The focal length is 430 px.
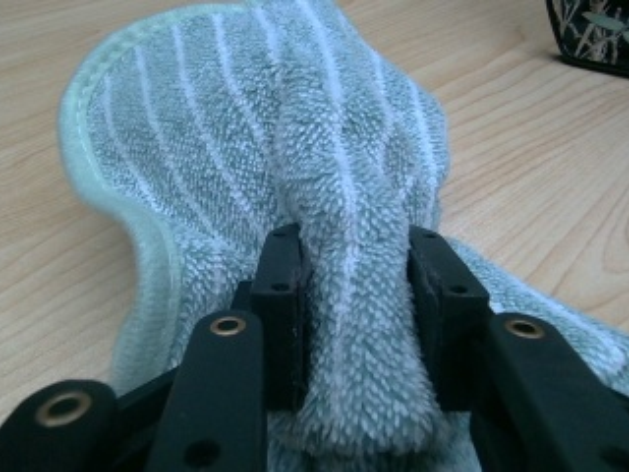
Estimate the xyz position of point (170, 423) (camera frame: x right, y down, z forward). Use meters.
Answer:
(-0.017, 0.022, 0.050)

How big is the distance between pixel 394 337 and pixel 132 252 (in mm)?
105

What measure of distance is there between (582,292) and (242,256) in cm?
10.6

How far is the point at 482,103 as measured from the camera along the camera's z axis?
0.202 m

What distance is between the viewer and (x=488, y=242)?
0.147 metres

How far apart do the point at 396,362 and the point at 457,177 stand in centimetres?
11.1

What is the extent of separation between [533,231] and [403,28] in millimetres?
161

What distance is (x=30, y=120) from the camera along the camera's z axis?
20.0 centimetres

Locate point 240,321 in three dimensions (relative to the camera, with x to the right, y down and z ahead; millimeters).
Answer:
(-12, 14, 69)

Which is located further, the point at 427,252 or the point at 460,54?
the point at 460,54

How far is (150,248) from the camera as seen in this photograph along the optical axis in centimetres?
10.4

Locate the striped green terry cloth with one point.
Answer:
(285, 148)

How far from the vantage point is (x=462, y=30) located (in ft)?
0.821

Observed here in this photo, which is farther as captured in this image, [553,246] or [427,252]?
[553,246]

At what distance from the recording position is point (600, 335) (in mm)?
87

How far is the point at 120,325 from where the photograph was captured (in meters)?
0.128

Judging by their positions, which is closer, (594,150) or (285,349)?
(285,349)

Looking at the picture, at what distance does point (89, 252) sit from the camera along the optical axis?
0.148 metres
